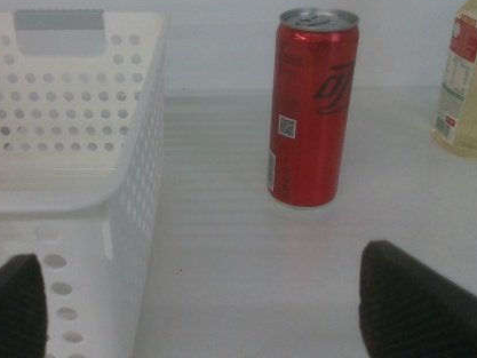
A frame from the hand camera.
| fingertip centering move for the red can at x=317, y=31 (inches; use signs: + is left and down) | [-3.0, -1.0] |
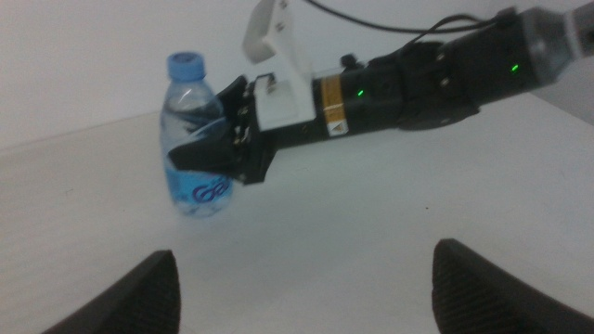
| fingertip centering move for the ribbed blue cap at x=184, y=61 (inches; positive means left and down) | [3.8, -1.1] |
